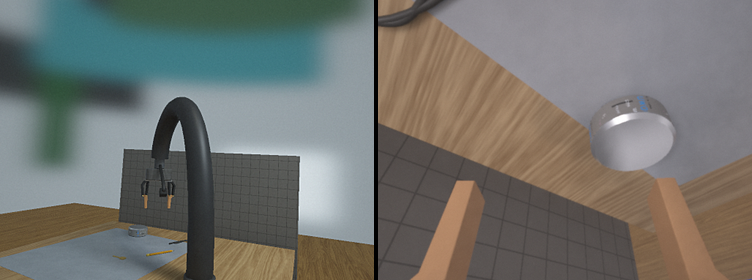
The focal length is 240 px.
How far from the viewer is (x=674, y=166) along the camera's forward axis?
1.050 feet

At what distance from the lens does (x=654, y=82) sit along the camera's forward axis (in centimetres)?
23.0

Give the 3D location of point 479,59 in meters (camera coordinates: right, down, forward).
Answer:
(-0.075, -0.071, 0.214)

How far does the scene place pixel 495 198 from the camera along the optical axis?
1.224 feet

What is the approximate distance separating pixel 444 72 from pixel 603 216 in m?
0.412

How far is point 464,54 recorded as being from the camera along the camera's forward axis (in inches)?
8.31

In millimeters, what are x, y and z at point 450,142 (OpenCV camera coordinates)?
(-138, 4, 289)

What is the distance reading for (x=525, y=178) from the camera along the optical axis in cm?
34.1

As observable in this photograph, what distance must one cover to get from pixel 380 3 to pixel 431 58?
4.7cm

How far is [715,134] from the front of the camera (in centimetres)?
27.8

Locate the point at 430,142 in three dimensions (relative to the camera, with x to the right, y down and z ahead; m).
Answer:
(-0.162, 0.004, 0.289)

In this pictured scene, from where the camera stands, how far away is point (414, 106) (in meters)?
0.251

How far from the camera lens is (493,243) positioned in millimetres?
331

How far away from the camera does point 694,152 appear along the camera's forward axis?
0.300 m
